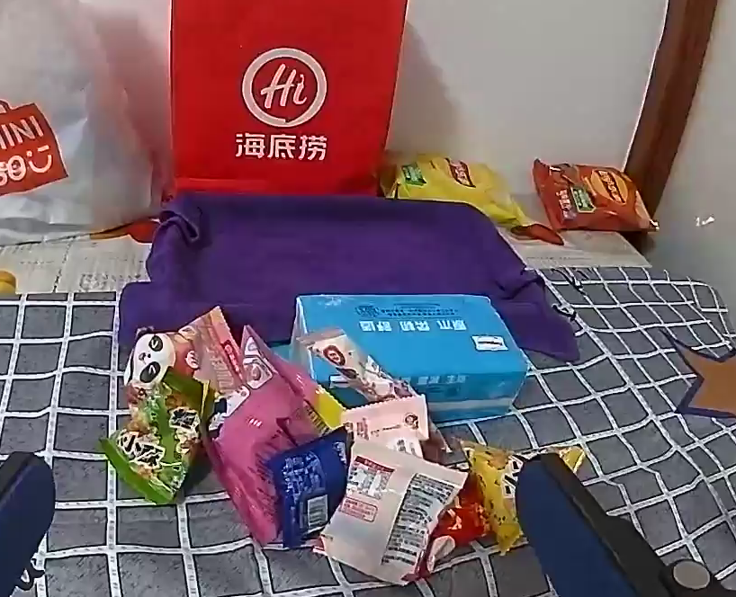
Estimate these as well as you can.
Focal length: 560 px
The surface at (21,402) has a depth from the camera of 331 millimetres.
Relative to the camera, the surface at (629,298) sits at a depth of 582 millimetres.
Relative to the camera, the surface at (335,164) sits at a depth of 578 millimetres.
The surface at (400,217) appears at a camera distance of 610 millimetres.
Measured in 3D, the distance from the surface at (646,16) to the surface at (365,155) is 505 millimetres.
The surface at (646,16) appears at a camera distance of 667 millimetres.
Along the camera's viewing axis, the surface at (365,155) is 579 millimetres out.
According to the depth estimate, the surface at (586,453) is 388 millimetres from the camera.
